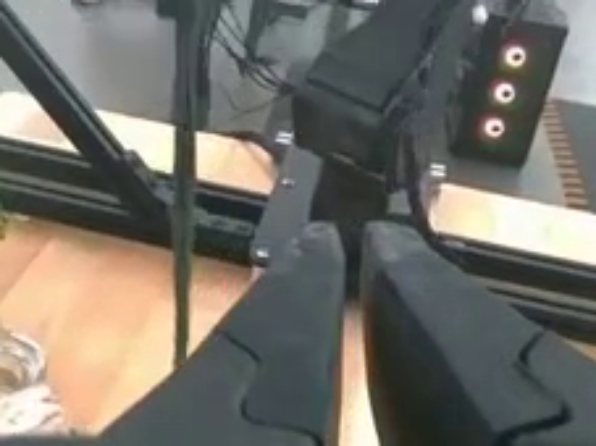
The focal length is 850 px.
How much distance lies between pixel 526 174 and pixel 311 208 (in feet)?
6.727

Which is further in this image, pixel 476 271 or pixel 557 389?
pixel 476 271

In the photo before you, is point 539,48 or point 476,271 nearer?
point 476,271

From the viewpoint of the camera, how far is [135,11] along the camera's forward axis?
311.7 cm

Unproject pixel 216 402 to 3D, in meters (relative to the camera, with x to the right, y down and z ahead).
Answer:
(-0.006, 0.013, 0.066)

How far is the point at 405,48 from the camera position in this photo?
1.809ft

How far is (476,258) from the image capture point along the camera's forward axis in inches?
25.22

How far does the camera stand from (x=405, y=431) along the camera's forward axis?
9.1cm

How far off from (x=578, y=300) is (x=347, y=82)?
235mm

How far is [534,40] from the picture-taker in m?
2.444

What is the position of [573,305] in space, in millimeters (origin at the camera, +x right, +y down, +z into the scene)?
(196, 57, 620)

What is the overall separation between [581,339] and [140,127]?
0.414 meters

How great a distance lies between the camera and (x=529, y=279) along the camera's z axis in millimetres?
635

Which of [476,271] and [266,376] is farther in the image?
[476,271]

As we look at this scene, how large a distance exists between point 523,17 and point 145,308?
2.120 metres

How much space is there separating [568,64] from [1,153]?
121.91 inches

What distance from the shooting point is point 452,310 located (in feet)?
0.276

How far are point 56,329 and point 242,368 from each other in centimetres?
49.2

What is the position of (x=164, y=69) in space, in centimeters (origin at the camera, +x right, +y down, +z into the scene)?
(-43.7, -50.1, 271.5)

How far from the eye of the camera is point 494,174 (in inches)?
100.03

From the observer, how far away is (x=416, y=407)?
8.7 centimetres

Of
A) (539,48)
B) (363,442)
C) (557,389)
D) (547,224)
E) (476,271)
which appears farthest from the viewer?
(539,48)

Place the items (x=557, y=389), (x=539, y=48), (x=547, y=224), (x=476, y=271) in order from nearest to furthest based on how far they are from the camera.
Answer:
(x=557, y=389) < (x=476, y=271) < (x=547, y=224) < (x=539, y=48)
